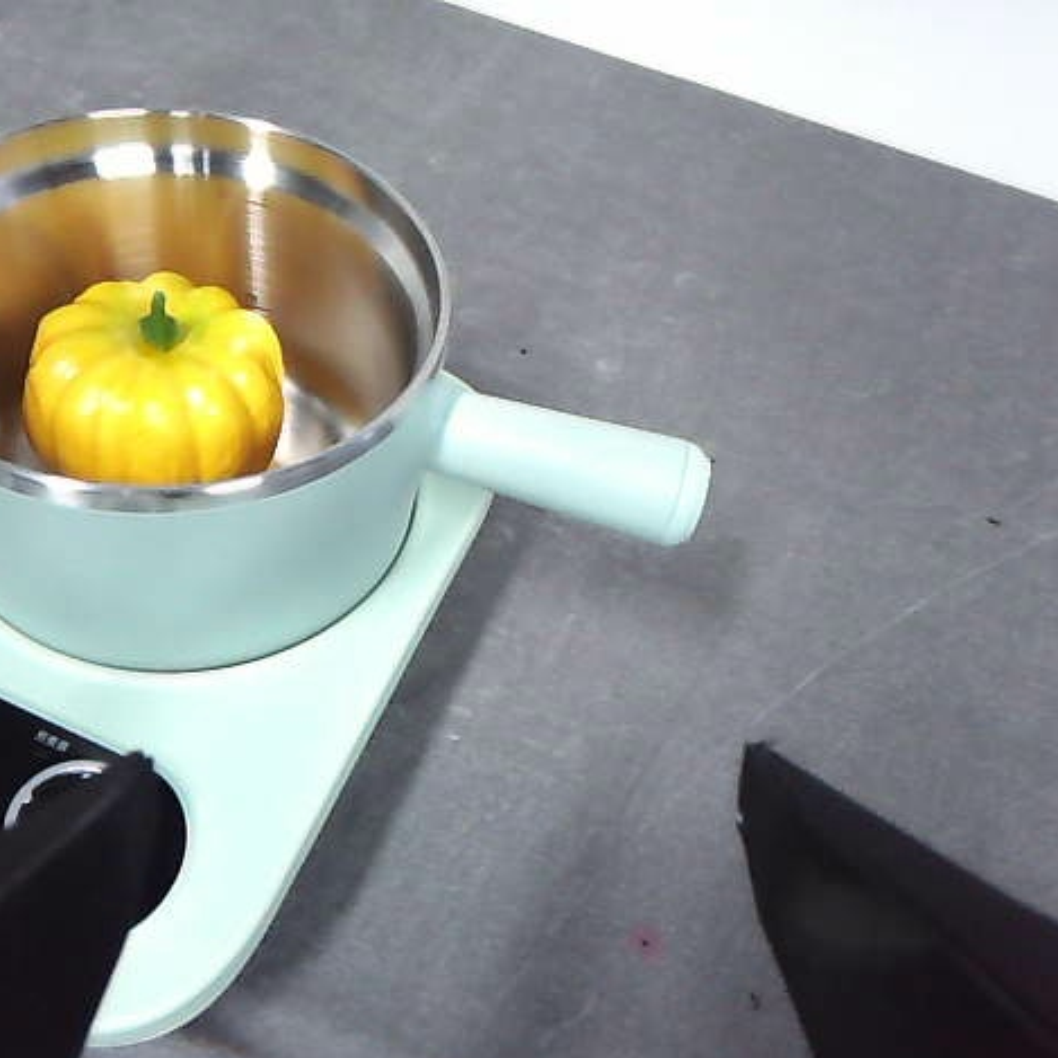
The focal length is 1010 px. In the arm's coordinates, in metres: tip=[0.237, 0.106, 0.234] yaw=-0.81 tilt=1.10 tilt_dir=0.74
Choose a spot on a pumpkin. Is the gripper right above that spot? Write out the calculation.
Pumpkin: at (154, 377)
Going straight down, the gripper lands: below the image
Error right in the image: about -0.082 m
Error up in the image: about 0.175 m
Image right, in the arm's axes = (cos(yaw), sin(yaw)) = (cos(-0.81), sin(-0.81)) = (0.689, -0.724)
Image up, in the arm's axes = (-sin(yaw), cos(yaw)) = (0.724, 0.689)
Move = error right * image right + error up * image up = -0.082 * (0.689, -0.724) + 0.175 * (0.724, 0.689) = (0.070, 0.180) m
Target = tip + move = (0.237, 0.106) + (0.070, 0.180) = (0.307, 0.286) m
Distance to move = sqrt(0.070^2 + 0.180^2) = 0.193 m
Lined up (within 0.02 m)? 0.193 >= 0.02, so no
